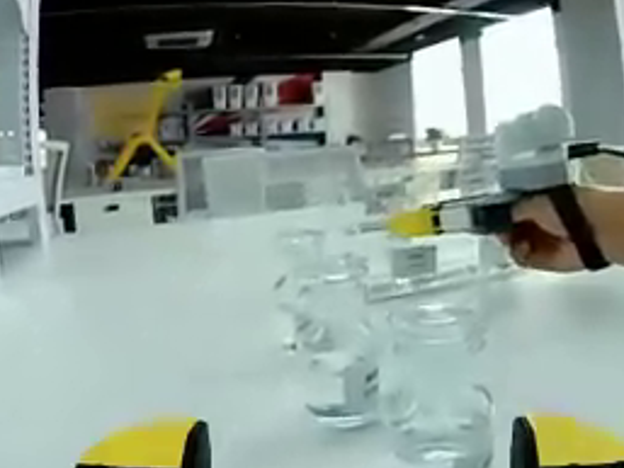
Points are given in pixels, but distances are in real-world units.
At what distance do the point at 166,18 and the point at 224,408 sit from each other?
18.472 ft

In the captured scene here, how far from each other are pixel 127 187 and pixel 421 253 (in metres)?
2.50

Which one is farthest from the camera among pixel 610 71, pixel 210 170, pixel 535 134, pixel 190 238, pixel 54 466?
pixel 610 71

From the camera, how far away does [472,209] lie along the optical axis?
0.44 m

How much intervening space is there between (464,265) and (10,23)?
0.97 metres

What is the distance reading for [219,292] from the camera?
23.22 inches

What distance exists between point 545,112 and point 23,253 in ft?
3.05

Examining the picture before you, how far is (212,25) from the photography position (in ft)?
17.68

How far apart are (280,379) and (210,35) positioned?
229.23 inches

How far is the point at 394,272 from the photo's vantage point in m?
0.50

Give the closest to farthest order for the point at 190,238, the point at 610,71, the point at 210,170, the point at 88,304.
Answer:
the point at 88,304
the point at 190,238
the point at 210,170
the point at 610,71

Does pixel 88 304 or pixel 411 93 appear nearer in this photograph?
pixel 88 304

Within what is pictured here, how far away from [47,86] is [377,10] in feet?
13.74

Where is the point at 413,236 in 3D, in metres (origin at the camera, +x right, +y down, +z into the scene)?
(0.096, 0.003, 0.479)

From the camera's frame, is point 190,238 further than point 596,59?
No

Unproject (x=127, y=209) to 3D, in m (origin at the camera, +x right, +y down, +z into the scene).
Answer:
(-0.901, -0.102, 2.398)

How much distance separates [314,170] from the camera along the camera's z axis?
138.4 cm

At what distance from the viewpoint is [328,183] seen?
54.91 inches

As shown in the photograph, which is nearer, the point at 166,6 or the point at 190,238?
the point at 190,238

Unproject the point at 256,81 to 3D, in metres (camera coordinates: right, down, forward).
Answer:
(-0.664, -1.750, 5.740)

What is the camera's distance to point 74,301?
56.5 cm

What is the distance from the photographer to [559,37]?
4428mm

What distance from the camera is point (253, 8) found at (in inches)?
200.60
